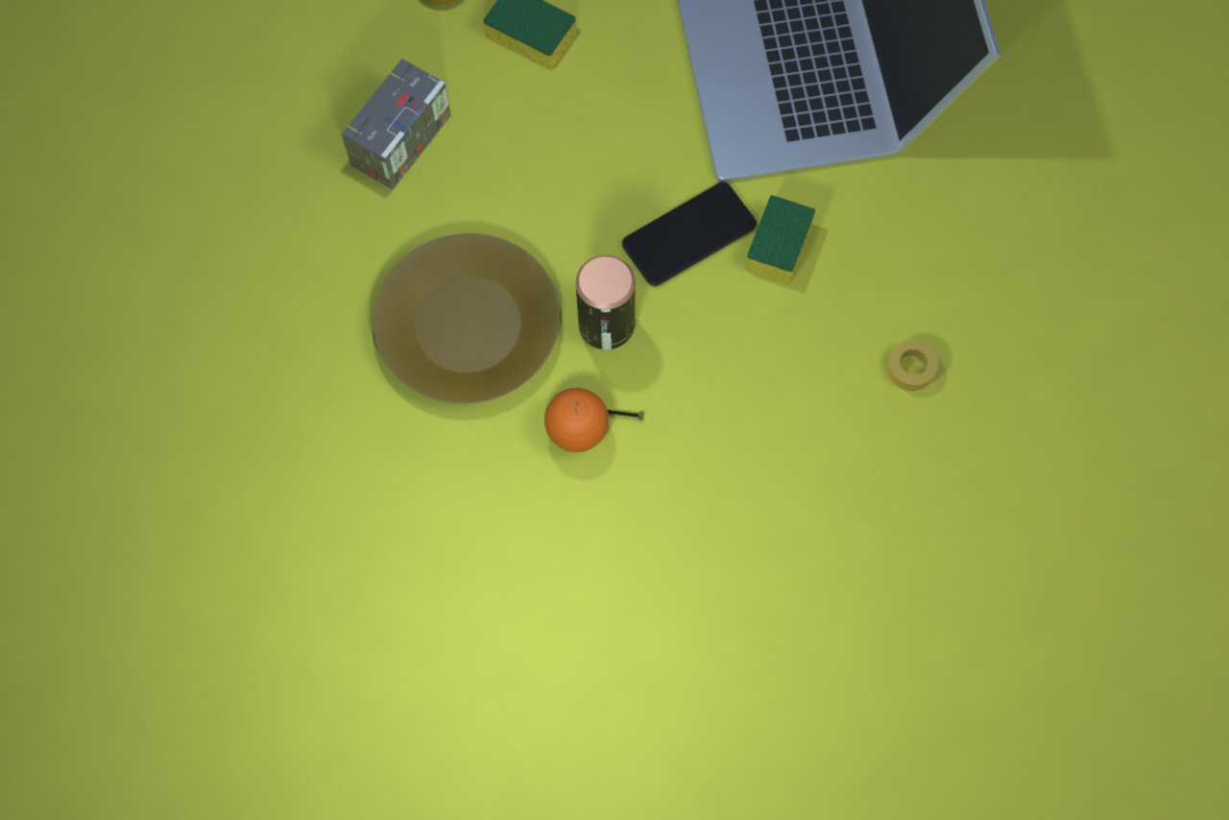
[INFO] depth at the sponge at pixel (780, 239): 1.93 m
[INFO] measured distance the point at (1153, 573) to the can at pixel (606, 301): 0.67 m
[INFO] the can at pixel (606, 301) camera range: 1.81 m
[INFO] camera depth of the point at (201, 341): 1.93 m
[INFO] the point at (1208, 611) distance to camera: 1.80 m
[INFO] the point at (737, 72) depth from viewpoint: 2.04 m
[INFO] depth to the point at (1153, 573): 1.82 m
